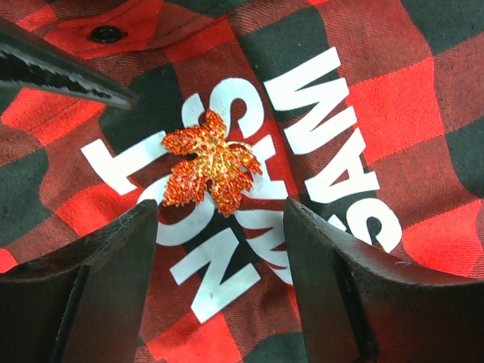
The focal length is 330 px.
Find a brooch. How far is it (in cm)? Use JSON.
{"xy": [220, 159], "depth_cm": 15.4}
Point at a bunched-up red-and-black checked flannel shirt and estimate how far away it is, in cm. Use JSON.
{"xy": [339, 65], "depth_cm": 14.4}
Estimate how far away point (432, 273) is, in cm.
6.8
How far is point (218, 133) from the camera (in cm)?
15.3
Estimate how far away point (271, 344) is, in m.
0.18
